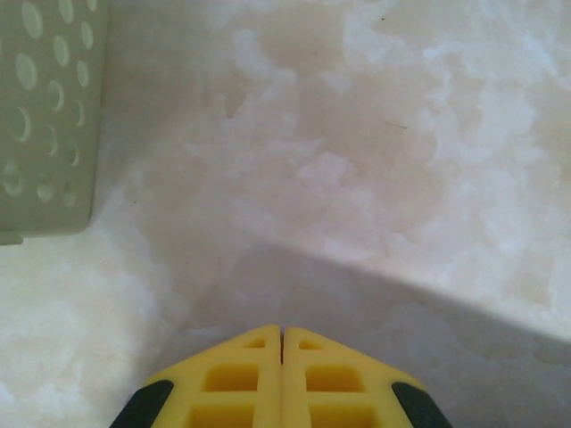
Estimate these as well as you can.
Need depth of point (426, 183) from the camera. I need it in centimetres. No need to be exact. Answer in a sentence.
Point (426, 183) is at a depth of 15cm.
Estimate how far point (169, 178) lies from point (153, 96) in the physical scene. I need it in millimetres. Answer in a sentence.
The real-world distance between point (153, 96) and point (169, 178) is approximately 37mm.
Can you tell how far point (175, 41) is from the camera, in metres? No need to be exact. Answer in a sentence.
From the viewpoint of this photo, point (175, 41) is 0.15m away.
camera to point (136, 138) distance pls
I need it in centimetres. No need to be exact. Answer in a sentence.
Along the camera's viewing axis, point (136, 138) is 15cm out.
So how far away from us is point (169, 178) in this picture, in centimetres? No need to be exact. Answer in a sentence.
The distance from the camera to point (169, 178) is 15cm.
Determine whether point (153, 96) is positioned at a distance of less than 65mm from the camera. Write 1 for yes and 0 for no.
0
